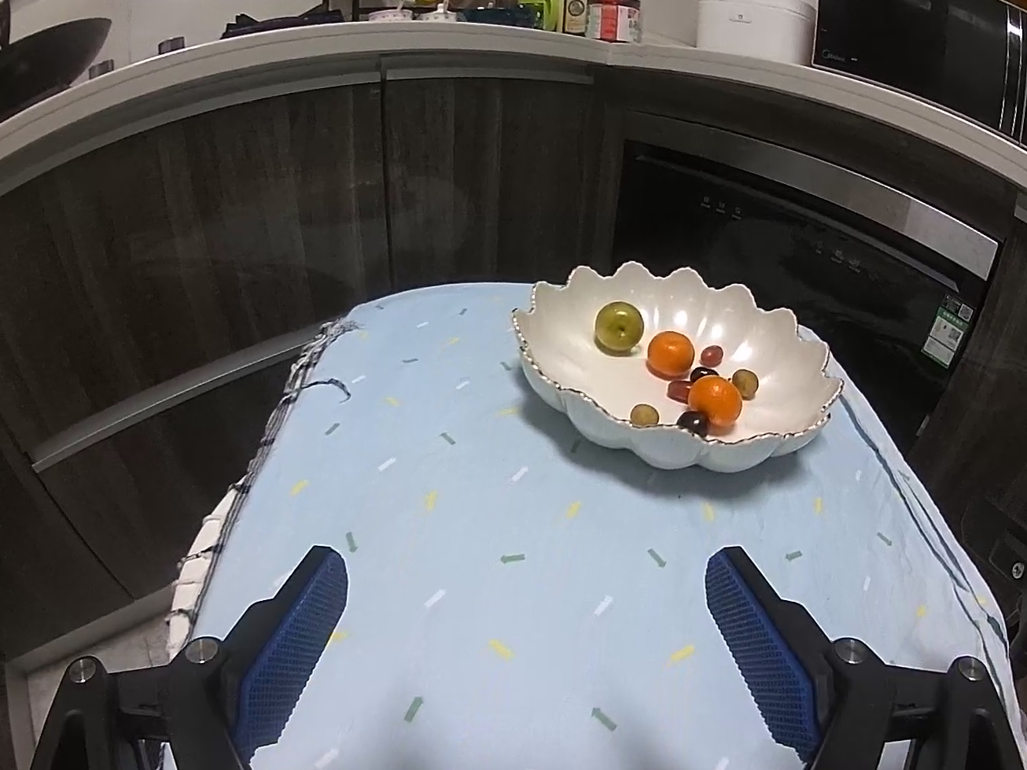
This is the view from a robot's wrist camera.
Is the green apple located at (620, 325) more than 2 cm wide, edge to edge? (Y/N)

Y

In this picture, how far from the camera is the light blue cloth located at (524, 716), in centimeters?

It's about 21.0 cm away.

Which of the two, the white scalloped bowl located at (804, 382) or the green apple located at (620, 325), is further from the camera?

The more distant is the green apple.

